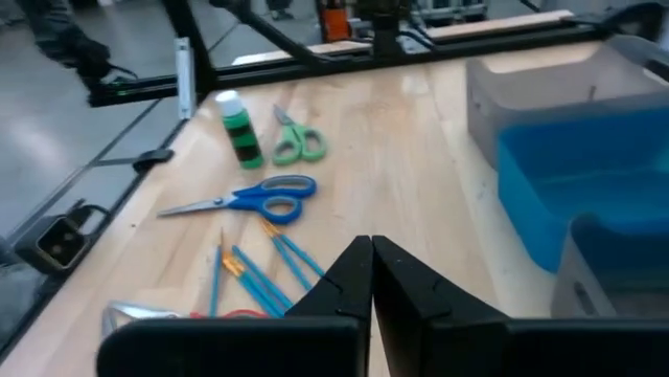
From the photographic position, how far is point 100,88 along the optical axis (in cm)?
69.7

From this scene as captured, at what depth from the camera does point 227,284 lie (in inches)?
12.42

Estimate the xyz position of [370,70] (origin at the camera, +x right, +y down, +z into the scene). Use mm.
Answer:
(65, -225, 635)

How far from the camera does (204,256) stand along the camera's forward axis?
0.35 m

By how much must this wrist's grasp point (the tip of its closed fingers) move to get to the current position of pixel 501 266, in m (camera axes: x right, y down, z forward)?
(0.128, 0.045, 0.174)

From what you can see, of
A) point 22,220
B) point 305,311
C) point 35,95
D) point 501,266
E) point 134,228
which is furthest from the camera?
point 35,95

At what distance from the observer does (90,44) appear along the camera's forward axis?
65.1 centimetres

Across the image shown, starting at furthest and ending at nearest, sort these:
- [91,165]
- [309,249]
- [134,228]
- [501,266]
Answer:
[91,165]
[134,228]
[309,249]
[501,266]

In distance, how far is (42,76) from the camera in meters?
3.84

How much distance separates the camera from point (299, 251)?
32.9 cm

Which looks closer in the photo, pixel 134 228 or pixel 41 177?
pixel 134 228

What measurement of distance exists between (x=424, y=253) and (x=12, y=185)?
2869mm

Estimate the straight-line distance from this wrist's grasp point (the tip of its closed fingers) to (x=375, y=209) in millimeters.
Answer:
251

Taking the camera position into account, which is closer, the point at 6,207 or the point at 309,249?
the point at 309,249

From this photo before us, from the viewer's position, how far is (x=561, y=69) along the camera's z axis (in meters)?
0.41

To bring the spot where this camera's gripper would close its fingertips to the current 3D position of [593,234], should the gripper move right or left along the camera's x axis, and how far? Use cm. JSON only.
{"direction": "right", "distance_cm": 15.6}

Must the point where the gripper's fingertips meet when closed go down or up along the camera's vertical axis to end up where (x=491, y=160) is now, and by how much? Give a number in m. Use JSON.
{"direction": "up", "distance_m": 0.051}

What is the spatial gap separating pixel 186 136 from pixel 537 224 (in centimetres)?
51.4

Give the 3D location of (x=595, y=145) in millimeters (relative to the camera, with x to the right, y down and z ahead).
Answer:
(249, -44, 321)

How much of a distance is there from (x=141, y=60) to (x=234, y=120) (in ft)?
12.72

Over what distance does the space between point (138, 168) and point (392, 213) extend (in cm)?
39.0

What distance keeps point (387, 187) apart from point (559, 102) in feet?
0.85

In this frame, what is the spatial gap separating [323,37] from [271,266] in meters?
2.54

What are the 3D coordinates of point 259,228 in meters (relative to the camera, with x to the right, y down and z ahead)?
(-0.082, 0.041, 0.365)

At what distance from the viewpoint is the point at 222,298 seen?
30.4 cm

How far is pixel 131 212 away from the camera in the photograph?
1.396 ft

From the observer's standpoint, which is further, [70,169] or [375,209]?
[70,169]
